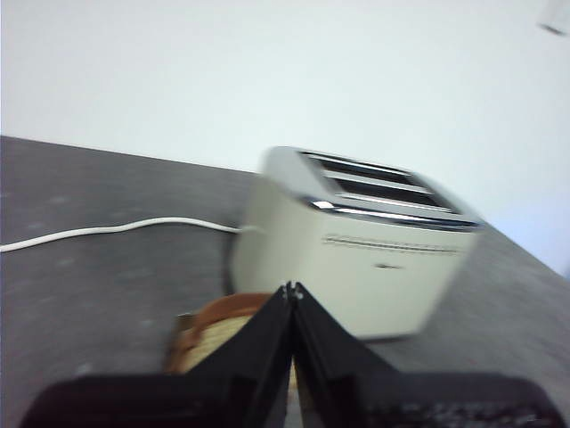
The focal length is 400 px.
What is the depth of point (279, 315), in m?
0.11
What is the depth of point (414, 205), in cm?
41.6
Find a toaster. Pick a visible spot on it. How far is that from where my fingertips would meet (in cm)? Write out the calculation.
Where the fingertips would meet: at (291, 296), depth ≈ 13.3 cm
Toaster: at (375, 236), depth ≈ 38.3 cm
Ahead = object depth - fingertip depth = 38.3 - 13.3 = 25.0 cm
Right of the fingertips ≈ 7.9 cm
Down from the fingertips ≈ -0.6 cm
Straight-line distance = sqrt(ahead^2 + right^2 + down^2) = sqrt(25.0^2 + 7.9^2 + (-0.6)^2) = 26.2 cm
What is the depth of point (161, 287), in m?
0.47
